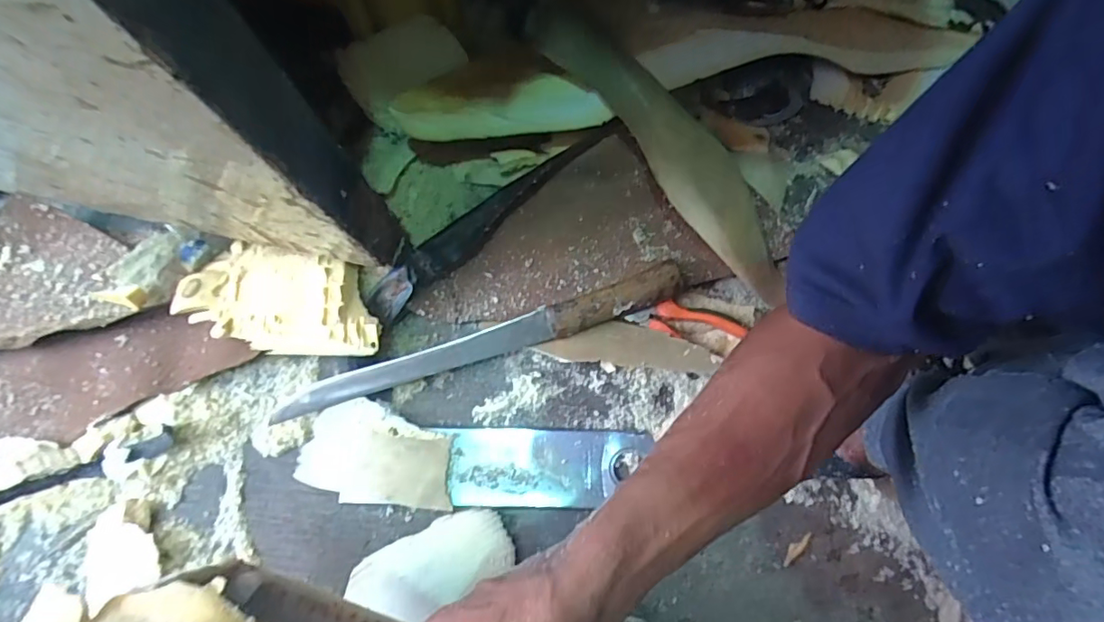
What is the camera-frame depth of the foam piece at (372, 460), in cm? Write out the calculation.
Opposite edges: (300, 450), (449, 462)
Real span parallel to the image plane ≈ 14.8 cm
Apparent span = √((449 − 300)² + (462 − 450)²) = 149 px
Focal length ≈ 530 px
Depth = focal length × real span / apparent span = 530 × 14.8 / 149 = 52.6 cm
